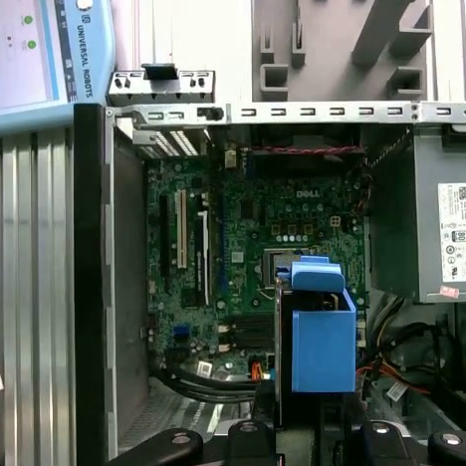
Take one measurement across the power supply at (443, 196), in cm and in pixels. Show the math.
Real size ≈ 13.5 cm
Opposite edges: (443, 128), (445, 300)
Size in pixels = √((445 - 443)² + (300 - 128)²) = 172 px
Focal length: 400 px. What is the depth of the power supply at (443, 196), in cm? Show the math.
Depth = focal length · real size / size in pixels = 400 · 13.5 / 172 = 31.4 cm
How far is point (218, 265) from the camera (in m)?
0.401
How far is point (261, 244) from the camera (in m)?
0.442
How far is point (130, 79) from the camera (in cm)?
33.2
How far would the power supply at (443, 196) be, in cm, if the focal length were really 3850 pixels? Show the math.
Depth = focal length · real size / size in pixels = 3850 · 13.5 / 172 = 302.2 cm
